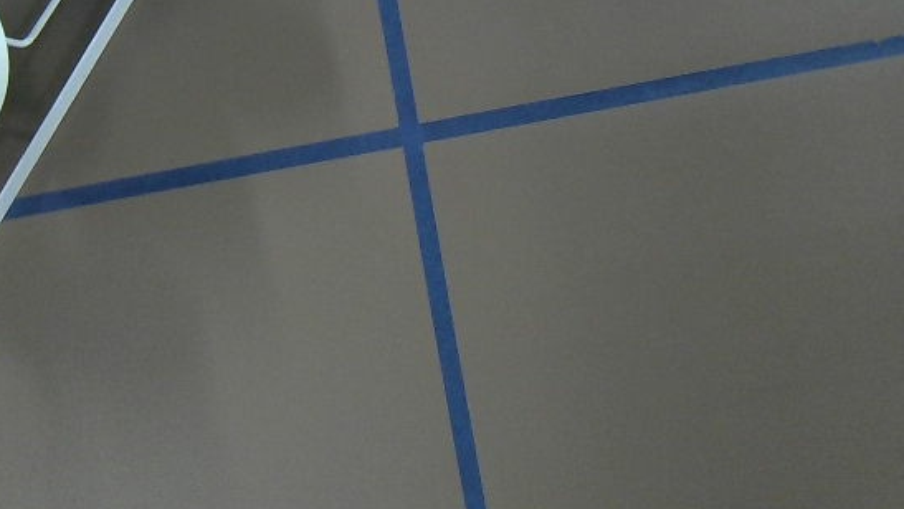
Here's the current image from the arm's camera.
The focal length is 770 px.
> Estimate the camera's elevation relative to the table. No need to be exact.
It's 381 millimeters up.
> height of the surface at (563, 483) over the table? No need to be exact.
Its height is 0 millimeters.
